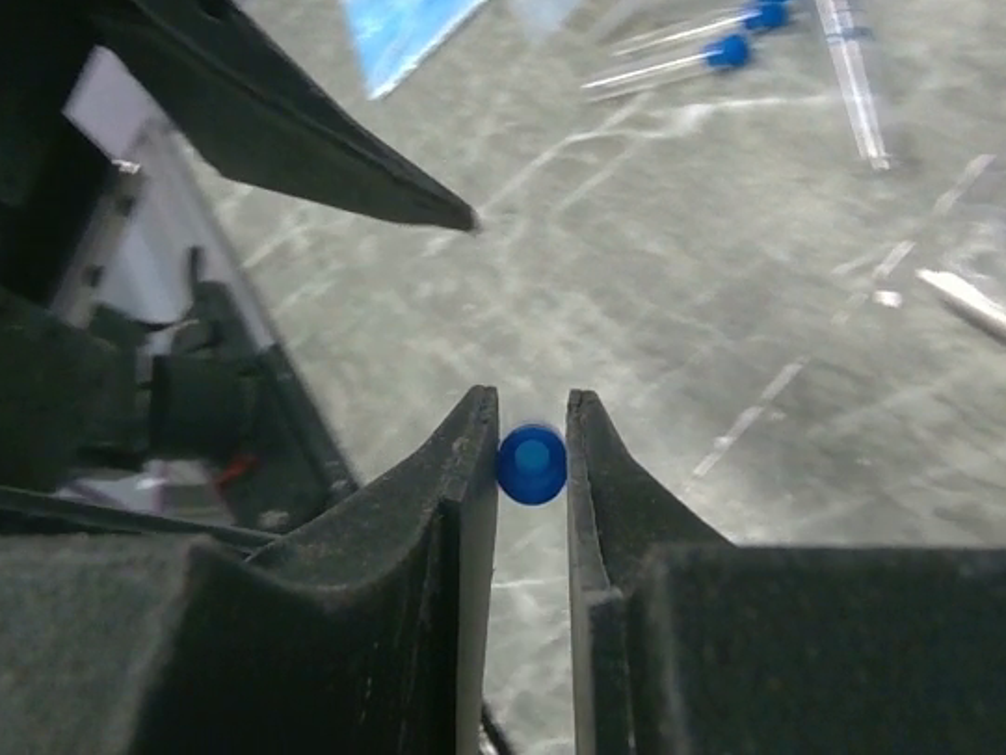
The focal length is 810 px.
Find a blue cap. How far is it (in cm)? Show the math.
Location: (530, 458)
Opposite edges: (531, 424), (531, 504)
Size in the image = 504 - 424 = 80 px
Real size ≈ 1.3 cm
Depth = focal length × real size / size in the image = 810 × 1.3 / 80 = 13.2 cm
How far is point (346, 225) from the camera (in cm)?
49.3
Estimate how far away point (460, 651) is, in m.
0.09
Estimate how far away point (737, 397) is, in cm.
32.7
